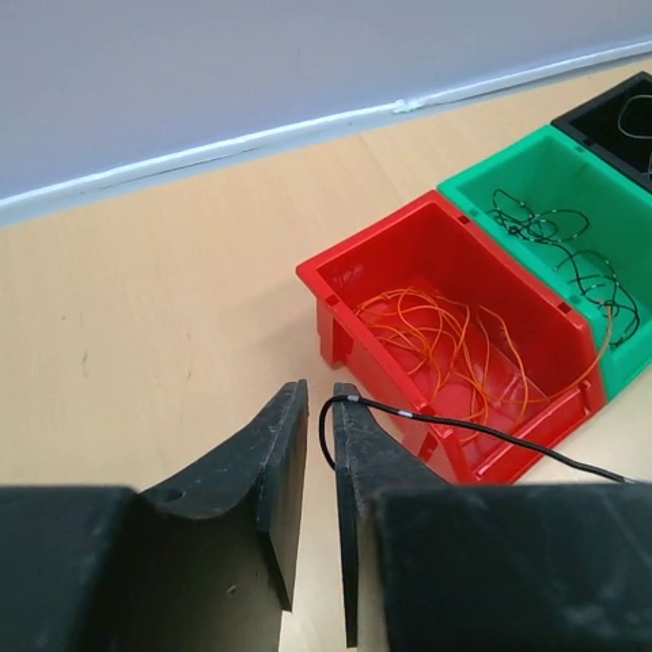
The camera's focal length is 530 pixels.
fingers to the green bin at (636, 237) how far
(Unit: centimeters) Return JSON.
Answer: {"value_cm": 33}
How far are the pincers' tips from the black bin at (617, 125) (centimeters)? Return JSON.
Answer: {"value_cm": 45}
